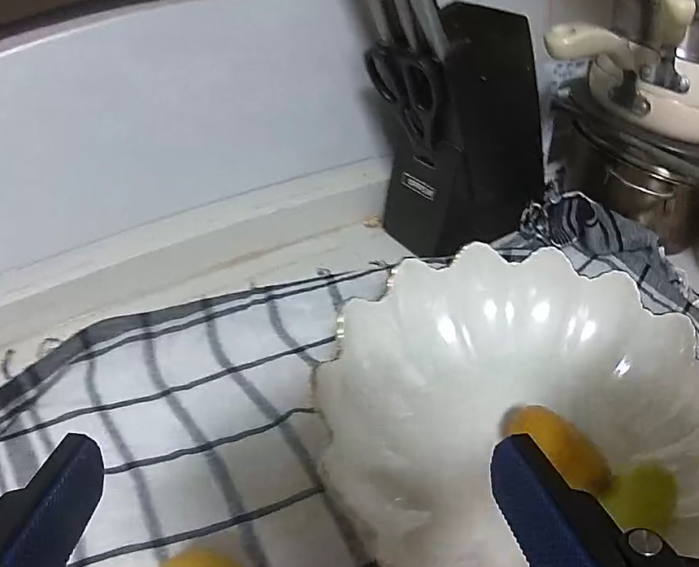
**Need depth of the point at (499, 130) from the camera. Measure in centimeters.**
about 41.2 centimeters

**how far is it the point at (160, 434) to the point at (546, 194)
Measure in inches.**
about 17.6 inches

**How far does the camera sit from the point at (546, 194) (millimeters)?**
about 512 millimeters

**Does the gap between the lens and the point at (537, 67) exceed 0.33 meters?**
yes

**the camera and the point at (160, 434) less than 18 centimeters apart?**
no

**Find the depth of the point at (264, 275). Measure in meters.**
about 0.462 meters

